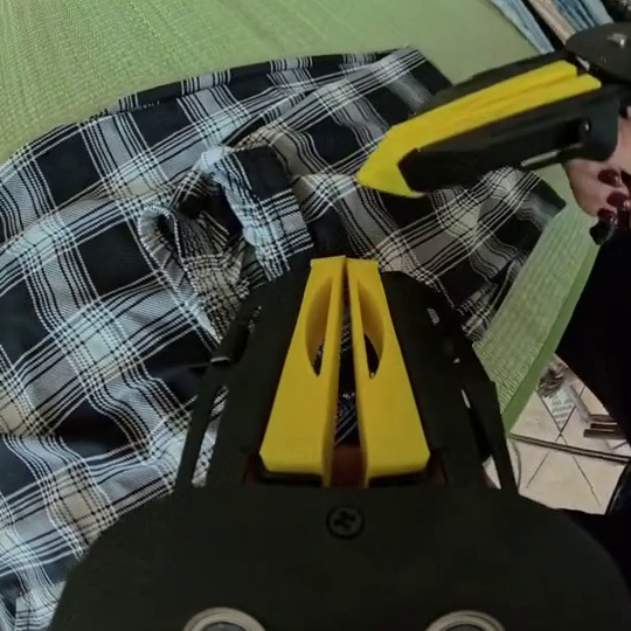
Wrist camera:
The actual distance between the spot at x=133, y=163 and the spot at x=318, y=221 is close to 14.7 cm.
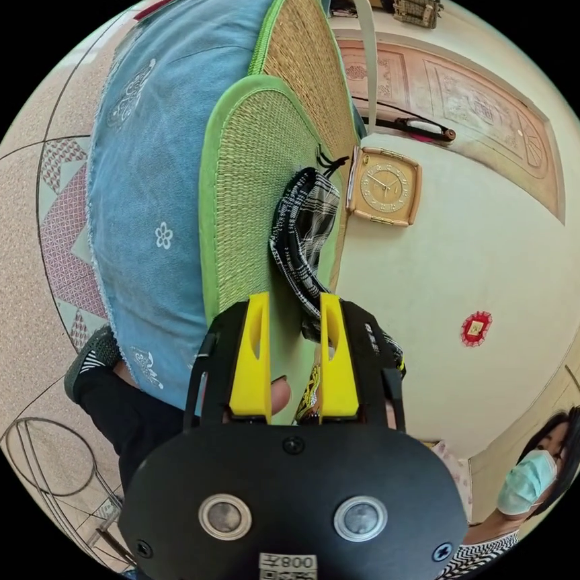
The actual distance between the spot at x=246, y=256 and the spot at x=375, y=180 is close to 113.7 cm.
